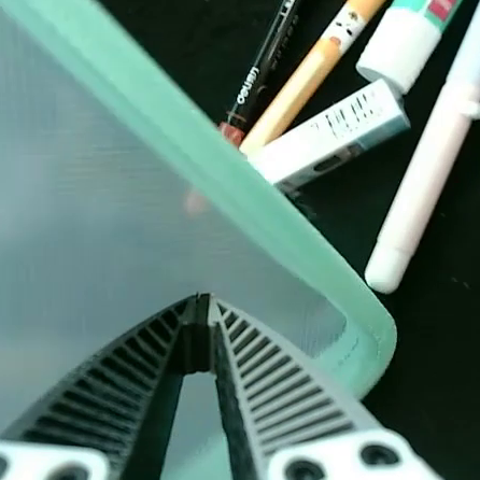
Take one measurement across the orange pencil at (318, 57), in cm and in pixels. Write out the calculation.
True size ≈ 1.0 cm
Endpoints: (310, 51), (332, 68)
Size in the image = √((332 - 310)² + (68 - 51)²) = 28 px
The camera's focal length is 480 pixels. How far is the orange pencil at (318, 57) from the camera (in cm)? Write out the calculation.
Distance from the camera = focal length × true size / size in the image = 480 × 1.0 / 28 = 17.1 cm
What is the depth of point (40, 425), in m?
0.083
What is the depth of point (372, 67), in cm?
16.2
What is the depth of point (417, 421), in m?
0.159
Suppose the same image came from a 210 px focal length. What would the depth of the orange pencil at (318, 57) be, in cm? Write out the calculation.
Distance from the camera = focal length × true size / size in the image = 210 × 1.0 / 28 = 7.5 cm
